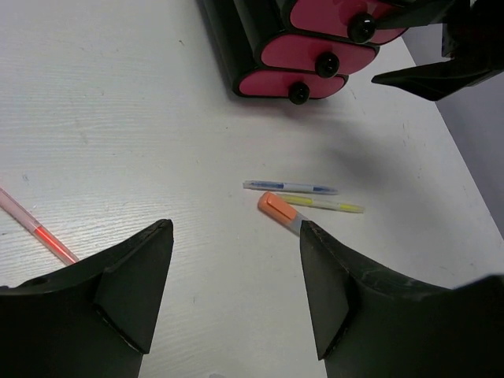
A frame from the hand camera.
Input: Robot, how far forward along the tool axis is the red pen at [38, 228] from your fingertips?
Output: 5.7 centimeters
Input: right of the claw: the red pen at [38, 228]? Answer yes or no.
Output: no
